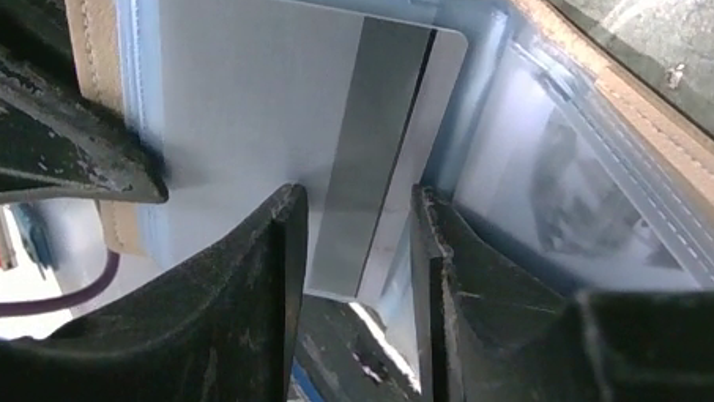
Could you work out how far sideways the hand must move to line up with the holder at pixel column 683, row 167, in millimeters? Positive means right.
Answer: 48
Please report the distance between the lens and the holder at pixel column 683, row 167. Give it in millimeters.
Answer: 96
